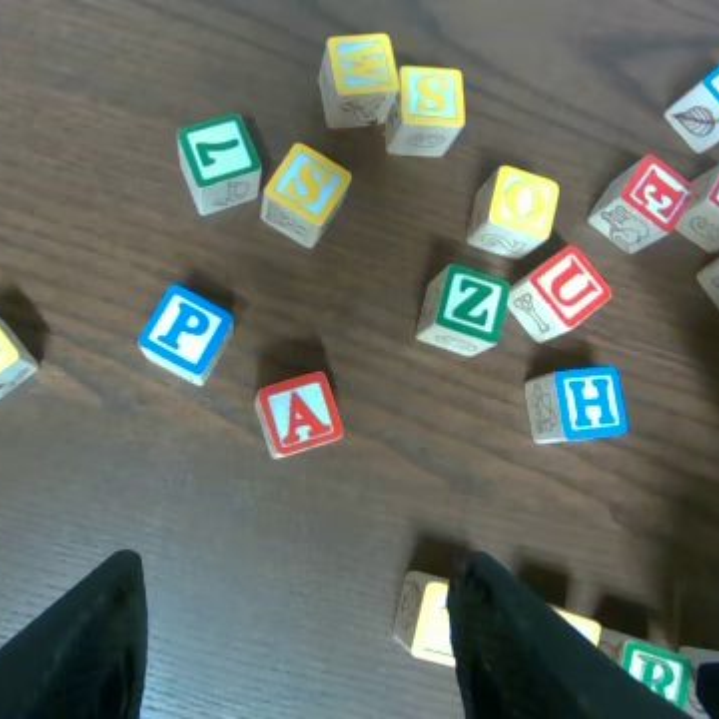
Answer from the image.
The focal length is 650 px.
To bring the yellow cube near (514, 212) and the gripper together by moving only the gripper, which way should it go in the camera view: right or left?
Right.
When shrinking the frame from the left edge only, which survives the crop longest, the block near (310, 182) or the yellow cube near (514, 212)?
The yellow cube.
